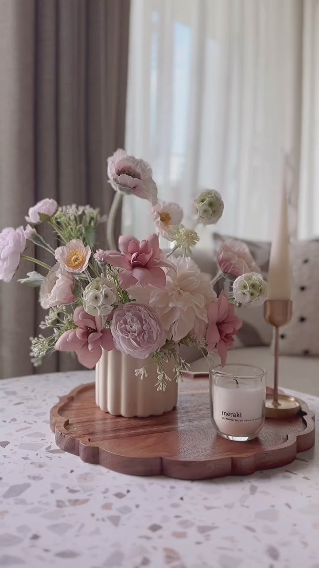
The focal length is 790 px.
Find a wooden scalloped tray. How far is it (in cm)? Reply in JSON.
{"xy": [173, 438], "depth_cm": 99.6}
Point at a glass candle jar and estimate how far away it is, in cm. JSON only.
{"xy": [237, 400], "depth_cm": 97.5}
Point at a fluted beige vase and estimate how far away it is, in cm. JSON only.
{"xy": [131, 387], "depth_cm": 105.5}
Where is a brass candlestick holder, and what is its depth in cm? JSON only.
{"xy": [275, 399], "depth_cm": 111.0}
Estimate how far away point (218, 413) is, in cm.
99.4
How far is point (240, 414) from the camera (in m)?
0.979
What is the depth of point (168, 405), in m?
1.082
